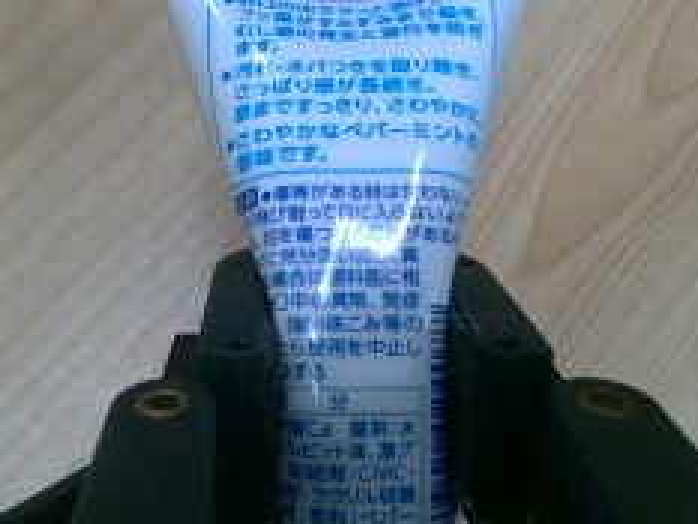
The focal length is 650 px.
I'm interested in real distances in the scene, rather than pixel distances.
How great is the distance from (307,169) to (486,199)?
8.3cm

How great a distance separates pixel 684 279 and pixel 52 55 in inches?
6.40

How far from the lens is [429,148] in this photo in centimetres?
9.0

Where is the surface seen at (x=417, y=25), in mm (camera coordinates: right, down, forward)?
(9, -33, 91)

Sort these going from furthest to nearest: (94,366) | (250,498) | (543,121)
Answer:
(543,121) > (94,366) > (250,498)

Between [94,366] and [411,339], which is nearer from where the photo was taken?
[411,339]

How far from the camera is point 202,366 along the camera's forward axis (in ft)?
0.245

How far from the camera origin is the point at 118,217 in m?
0.148

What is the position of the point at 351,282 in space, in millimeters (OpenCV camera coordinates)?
(0, 3, 87)

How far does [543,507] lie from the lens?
7.8 cm

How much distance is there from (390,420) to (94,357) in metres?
0.084

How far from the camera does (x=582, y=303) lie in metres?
0.160

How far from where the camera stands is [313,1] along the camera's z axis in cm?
9.1

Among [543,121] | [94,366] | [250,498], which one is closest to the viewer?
[250,498]

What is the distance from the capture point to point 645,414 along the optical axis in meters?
0.073

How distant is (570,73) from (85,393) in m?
0.141

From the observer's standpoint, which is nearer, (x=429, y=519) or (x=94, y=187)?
(x=429, y=519)

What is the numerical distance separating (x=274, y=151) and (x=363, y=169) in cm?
1.2

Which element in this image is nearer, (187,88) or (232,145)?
(232,145)

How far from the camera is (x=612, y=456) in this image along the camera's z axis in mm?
65

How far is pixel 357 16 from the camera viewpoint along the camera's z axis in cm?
9.1

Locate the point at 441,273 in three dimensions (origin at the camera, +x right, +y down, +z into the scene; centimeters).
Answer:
(1.2, 0.2, 9.0)

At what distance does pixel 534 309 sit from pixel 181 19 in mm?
105
